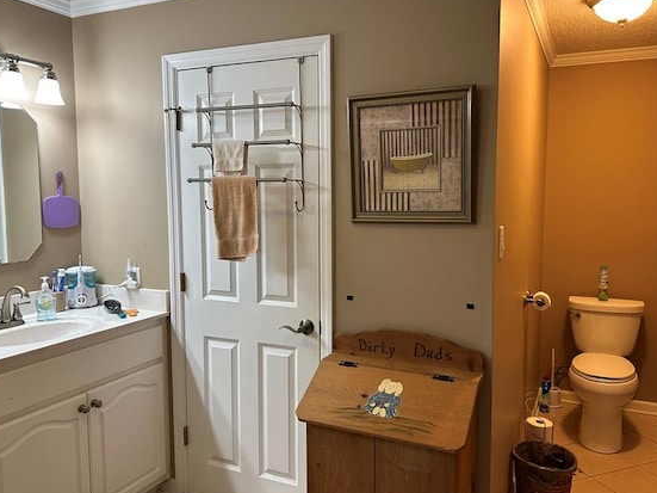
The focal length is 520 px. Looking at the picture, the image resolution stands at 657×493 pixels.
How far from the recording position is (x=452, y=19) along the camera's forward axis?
1.83 m

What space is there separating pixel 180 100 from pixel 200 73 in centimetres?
16

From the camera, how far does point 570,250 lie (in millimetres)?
3482

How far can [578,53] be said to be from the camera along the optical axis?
3.30 m

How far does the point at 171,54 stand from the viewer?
2399 mm

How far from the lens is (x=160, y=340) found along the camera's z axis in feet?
8.17

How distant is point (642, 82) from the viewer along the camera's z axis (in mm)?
3227

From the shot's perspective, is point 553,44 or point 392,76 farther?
point 553,44

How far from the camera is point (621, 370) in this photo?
2.91m

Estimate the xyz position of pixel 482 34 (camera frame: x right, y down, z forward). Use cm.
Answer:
(53, -74, 178)

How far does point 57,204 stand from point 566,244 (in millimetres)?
3085

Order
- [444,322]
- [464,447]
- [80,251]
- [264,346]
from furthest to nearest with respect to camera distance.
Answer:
[80,251] > [264,346] > [444,322] > [464,447]

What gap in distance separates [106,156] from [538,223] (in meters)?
2.51

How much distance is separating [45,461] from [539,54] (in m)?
3.07

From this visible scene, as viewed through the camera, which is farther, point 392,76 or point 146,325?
point 146,325

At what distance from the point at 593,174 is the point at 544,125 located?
19.0 inches

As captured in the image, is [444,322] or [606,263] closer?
[444,322]

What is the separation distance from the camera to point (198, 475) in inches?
99.0

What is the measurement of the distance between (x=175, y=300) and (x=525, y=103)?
6.21ft

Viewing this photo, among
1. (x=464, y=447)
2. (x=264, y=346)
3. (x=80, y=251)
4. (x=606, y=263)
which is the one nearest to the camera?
(x=464, y=447)

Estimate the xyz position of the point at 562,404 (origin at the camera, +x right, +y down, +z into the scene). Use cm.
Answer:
(164, 111, 360)

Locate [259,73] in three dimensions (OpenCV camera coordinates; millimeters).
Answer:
(-290, -729, 2201)

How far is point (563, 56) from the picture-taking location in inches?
132
